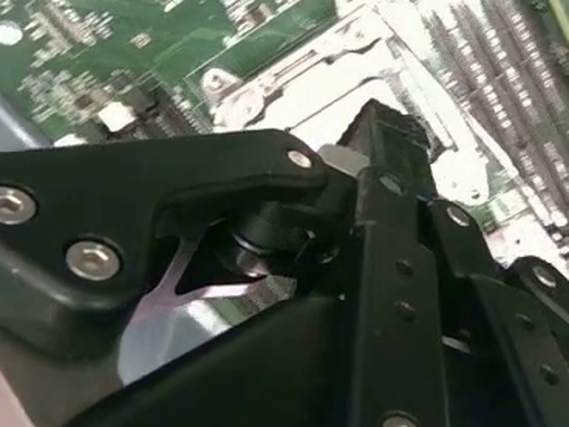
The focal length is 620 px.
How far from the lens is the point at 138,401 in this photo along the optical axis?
0.220ft

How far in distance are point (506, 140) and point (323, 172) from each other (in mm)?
132

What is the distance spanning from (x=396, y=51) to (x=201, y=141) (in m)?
0.122

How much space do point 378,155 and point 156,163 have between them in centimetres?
6.0

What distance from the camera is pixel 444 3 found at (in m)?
0.200

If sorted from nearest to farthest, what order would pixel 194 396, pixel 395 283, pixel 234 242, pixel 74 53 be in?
pixel 194 396, pixel 395 283, pixel 234 242, pixel 74 53

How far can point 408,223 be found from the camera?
119mm

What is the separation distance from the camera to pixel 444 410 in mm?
72

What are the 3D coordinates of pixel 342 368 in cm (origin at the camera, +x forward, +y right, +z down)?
(7.6, 0.7, 1.9)

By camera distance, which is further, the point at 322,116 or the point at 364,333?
the point at 322,116

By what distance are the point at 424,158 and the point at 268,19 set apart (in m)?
0.087

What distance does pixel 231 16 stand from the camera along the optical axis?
20.6 cm

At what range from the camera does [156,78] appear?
21.8cm

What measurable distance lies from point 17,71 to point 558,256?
0.224 m

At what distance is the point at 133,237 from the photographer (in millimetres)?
82

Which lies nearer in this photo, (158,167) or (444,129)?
(158,167)

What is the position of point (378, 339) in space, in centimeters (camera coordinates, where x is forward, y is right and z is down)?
(7.8, 1.2, 1.6)

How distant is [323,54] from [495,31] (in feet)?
0.199

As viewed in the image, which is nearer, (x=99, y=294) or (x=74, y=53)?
(x=99, y=294)

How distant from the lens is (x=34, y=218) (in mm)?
77

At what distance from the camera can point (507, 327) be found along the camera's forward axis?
0.298 ft

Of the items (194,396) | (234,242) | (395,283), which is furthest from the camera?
(234,242)

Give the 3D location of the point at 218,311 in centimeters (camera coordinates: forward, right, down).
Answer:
(27.3, -2.8, 4.2)
